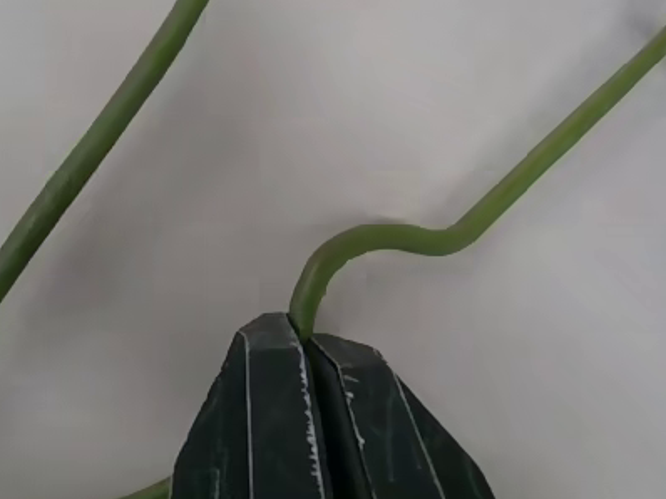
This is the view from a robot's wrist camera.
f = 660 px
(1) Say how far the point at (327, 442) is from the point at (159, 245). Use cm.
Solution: 4.9
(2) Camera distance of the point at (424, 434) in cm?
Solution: 6.8
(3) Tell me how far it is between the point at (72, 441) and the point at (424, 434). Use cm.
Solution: 5.7
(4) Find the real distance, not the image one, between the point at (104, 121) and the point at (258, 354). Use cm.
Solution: 4.4
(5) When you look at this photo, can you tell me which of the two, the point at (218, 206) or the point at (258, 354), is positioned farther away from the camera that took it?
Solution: point at (218, 206)
